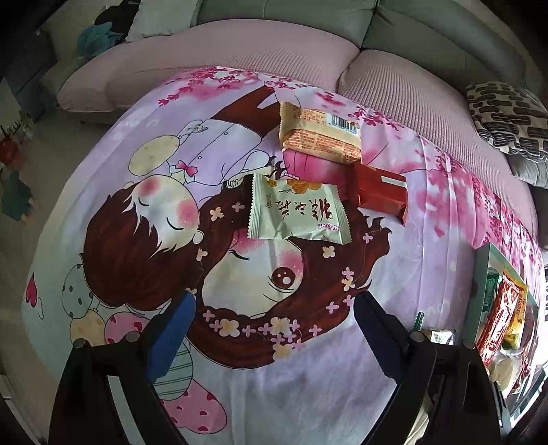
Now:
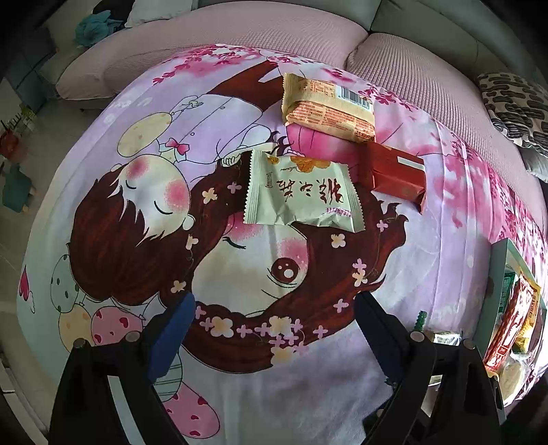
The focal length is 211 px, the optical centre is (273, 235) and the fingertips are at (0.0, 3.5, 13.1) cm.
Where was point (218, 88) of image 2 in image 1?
[220, 113]
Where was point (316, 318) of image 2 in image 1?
[311, 318]
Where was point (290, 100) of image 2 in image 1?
[286, 128]
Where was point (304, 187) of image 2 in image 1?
[299, 206]
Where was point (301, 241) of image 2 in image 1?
[296, 253]
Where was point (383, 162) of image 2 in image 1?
[368, 181]
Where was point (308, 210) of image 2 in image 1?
[303, 226]
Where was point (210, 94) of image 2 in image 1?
[214, 119]
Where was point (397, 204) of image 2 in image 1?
[381, 218]
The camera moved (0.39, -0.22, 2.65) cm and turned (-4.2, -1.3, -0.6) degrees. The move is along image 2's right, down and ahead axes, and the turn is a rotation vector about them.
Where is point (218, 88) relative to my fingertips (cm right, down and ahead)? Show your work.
In image 1: (220, 113)
Lens distortion: too large to triangulate
Depth by eye ≈ 19.8 cm
Right of the camera ≈ -6.5 cm
Down from the camera ≈ -17.4 cm
Offset = (right, down, depth) - fingertips = (-6.5, -17.4, 19.8) - (0.0, 3.5, 13.1) = (-6.5, -20.9, 6.7) cm
Between the fingers? no
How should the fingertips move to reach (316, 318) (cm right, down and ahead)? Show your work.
In image 1: (311, 318)
Lens distortion: too large to triangulate
Depth by eye ≈ 14.4 cm
Right of the camera ≈ 3.2 cm
Down from the camera ≈ 6.1 cm
Offset = (right, down, depth) - fingertips = (3.2, 6.1, 14.4) - (0.0, 3.5, 13.1) = (3.2, 2.6, 1.3) cm
Between the fingers? no
